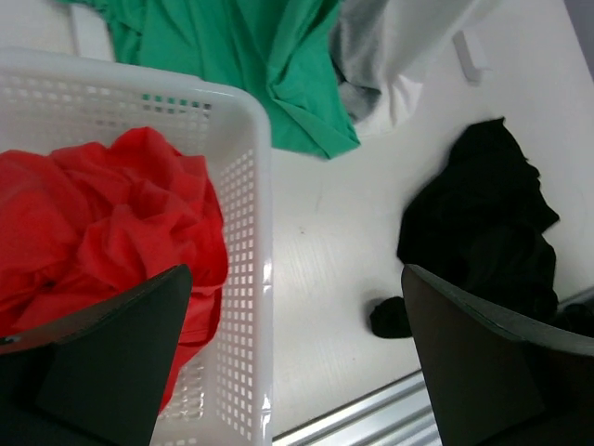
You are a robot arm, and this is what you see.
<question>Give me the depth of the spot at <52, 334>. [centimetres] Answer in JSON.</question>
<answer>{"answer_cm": 7.8}</answer>
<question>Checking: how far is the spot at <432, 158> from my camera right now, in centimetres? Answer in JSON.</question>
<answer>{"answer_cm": 50.7}</answer>
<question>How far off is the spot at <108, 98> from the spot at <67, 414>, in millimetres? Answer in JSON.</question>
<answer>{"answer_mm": 301}</answer>
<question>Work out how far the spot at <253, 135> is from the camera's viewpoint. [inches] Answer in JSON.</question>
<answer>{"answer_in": 12.7}</answer>
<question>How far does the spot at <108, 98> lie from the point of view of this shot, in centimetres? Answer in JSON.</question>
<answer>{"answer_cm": 30.6}</answer>
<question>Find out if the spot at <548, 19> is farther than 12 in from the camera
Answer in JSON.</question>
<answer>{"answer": true}</answer>
